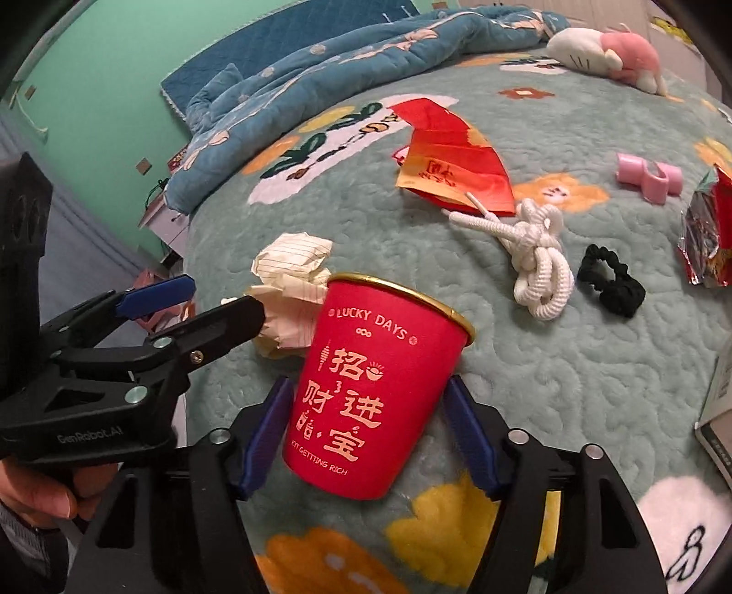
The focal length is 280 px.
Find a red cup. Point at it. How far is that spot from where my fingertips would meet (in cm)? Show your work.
Where the fingertips would meet: at (367, 387), depth ≈ 12.9 cm
Red cup: at (370, 389), depth ≈ 9.2 cm
Ahead = object depth - fingertip depth = 9.2 - 12.9 = -3.7 cm
Right of the fingertips ≈ 0.1 cm
Down from the fingertips ≈ -1.0 cm
Straight-line distance = √(ahead² + right² + down²) = √((-3.7)² + 0.1² + (-1.0)²) = 3.8 cm
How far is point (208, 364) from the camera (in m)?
0.220
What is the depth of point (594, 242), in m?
0.136
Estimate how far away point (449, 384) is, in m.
0.105
